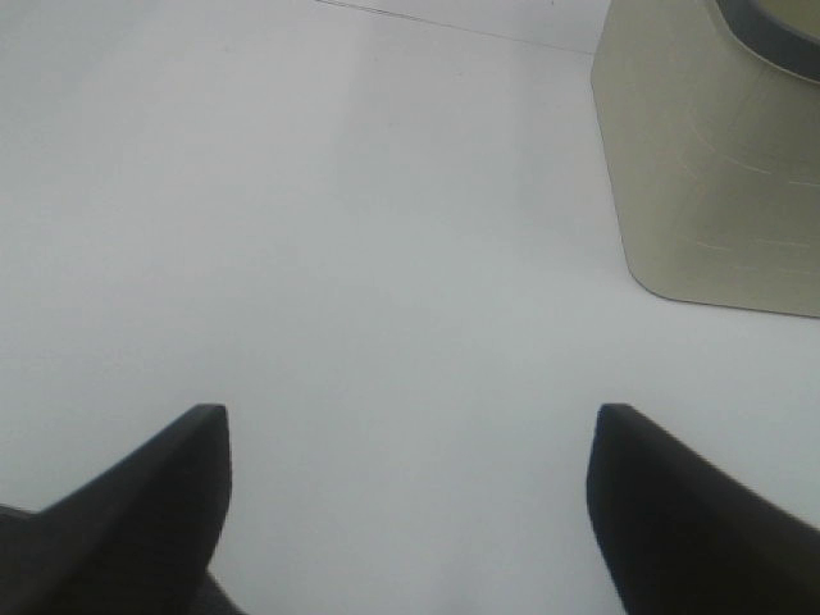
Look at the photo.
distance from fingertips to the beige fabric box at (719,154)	27.1 cm
